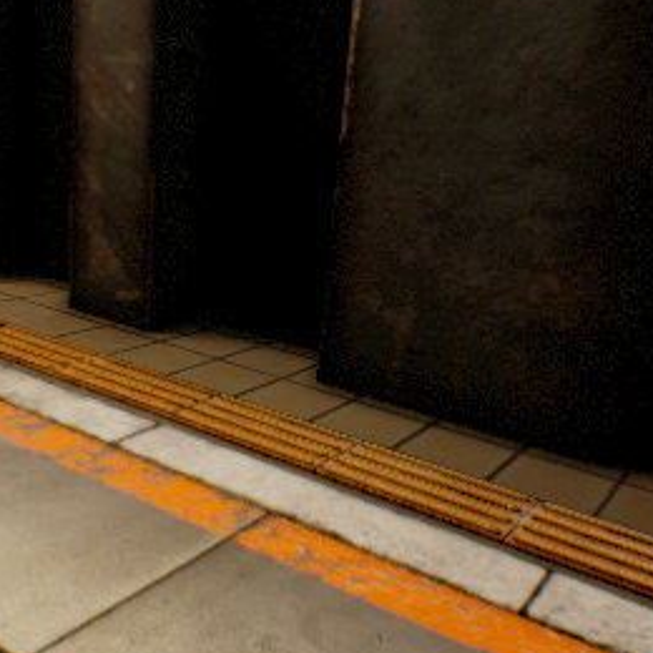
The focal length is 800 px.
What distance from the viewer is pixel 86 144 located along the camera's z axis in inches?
152

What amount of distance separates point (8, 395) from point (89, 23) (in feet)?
6.08

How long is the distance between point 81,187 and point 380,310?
1734 millimetres

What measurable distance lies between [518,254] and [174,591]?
164 cm

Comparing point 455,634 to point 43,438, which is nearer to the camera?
point 455,634

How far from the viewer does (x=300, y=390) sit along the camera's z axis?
3248 millimetres

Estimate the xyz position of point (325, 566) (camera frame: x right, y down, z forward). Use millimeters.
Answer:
(-5, 607, 2031)

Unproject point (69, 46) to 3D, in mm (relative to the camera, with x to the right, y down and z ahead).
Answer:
(-1396, -1514, 4335)

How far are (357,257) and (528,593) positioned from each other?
1.55 metres

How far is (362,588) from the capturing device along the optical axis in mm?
1950

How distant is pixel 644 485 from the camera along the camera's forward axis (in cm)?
266

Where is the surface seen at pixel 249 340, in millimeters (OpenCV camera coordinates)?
(-373, 68, 3874)

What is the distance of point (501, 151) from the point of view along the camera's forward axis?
9.15ft

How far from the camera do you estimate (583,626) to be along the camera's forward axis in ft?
6.12

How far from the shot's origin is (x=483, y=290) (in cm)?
291

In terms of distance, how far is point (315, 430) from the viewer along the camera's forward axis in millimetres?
2823

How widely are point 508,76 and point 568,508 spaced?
1.43 meters

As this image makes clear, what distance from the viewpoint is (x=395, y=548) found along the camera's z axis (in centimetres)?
212

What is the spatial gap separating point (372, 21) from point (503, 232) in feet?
3.02
